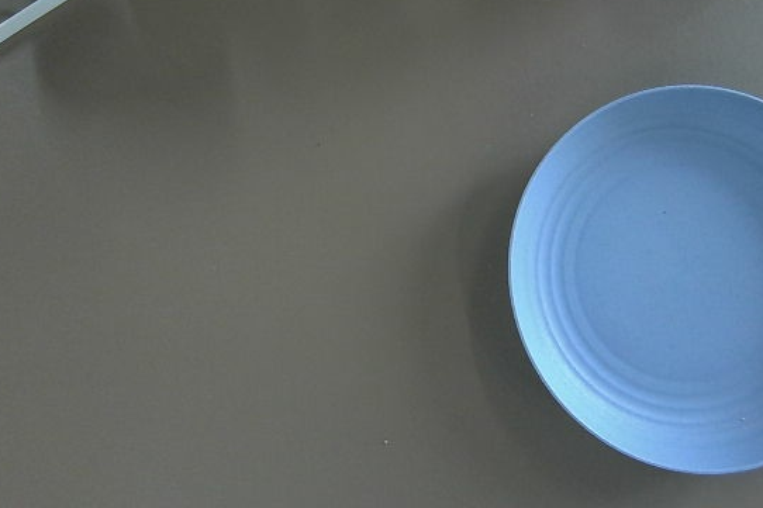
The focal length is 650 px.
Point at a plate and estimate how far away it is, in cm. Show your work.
Pixel: (698, 276)
Opposite edges: (694, 85), (694, 473)
Apparent span = 473 − 85 = 388 px
Actual span ≈ 22.7 cm
Distance from the camera = focal length × actual span ÷ apparent span = 650 × 22.7 ÷ 388 = 38.0 cm
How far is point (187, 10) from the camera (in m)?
0.434
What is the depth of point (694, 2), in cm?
43.9
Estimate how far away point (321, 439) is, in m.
0.393
